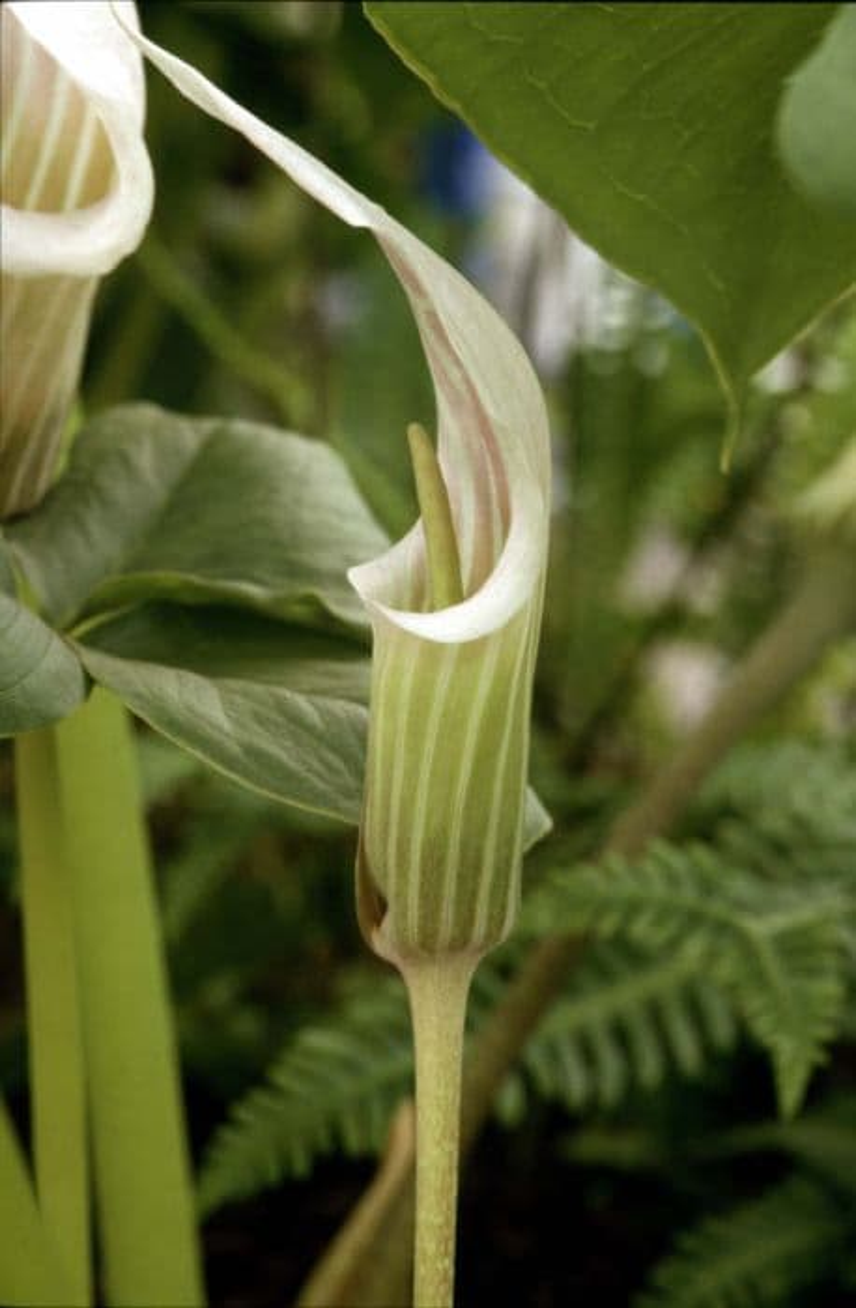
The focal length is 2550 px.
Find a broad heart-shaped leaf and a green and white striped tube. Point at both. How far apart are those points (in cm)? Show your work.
Broad heart-shaped leaf: pixel (253, 701), depth ~ 39.8 cm
Green and white striped tube: pixel (456, 643), depth ~ 36.1 cm
Offset across the image ~ 3.3 cm
Depth offset = 39.8 - 36.1 = 3.7 cm
Distance = sqrt(offset across the image**2 + depth offset**2) = sqrt(3.3**2 + 3.7**2) = 5.0 cm
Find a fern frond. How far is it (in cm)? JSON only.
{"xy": [726, 940], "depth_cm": 56.4}
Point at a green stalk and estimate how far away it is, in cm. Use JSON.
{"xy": [124, 1021], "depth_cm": 47.3}
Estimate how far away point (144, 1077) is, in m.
0.47
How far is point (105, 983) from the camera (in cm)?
47.4
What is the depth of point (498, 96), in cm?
34.2
